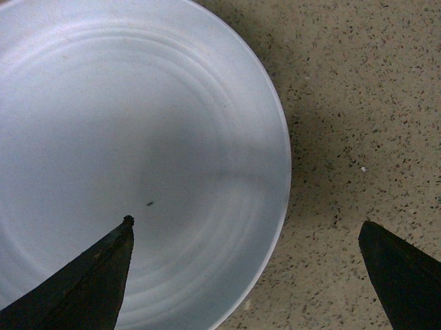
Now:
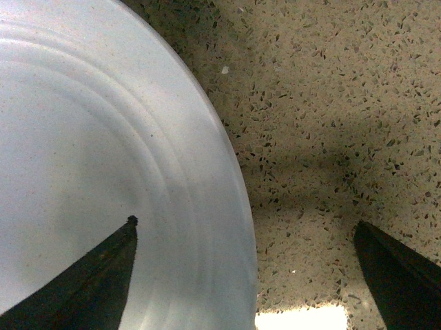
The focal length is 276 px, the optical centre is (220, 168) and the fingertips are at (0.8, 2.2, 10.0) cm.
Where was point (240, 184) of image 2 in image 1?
[287, 144]
